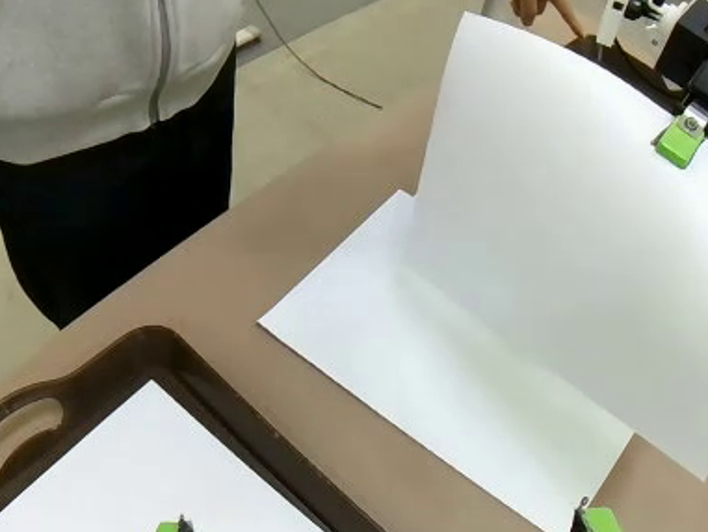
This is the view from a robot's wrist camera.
As for point (443, 454) and point (285, 77), the farther away is point (285, 77).
From the camera's viewpoint, the closer of point (402, 458) and point (707, 274) is point (707, 274).
Point (649, 105) lies at roughly 0.41 meters from the camera.
